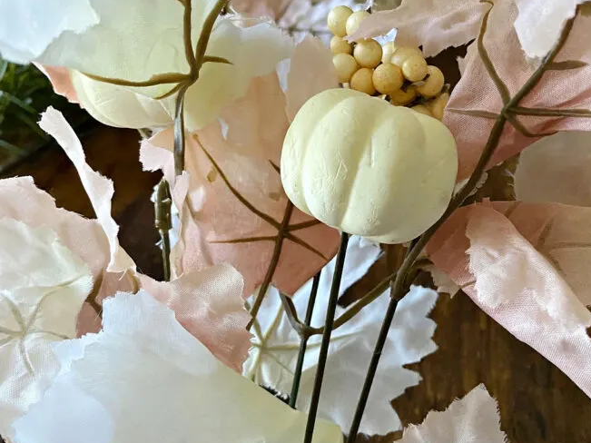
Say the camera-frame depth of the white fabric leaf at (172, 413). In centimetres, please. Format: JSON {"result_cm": 24.7}
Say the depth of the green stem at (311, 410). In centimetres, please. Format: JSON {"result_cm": 27.0}
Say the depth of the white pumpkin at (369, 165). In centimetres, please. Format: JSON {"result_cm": 23.0}
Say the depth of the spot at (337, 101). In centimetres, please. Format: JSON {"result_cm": 24.0}
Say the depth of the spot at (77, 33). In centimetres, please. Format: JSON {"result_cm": 23.3}
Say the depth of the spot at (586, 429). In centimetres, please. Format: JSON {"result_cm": 50.8}
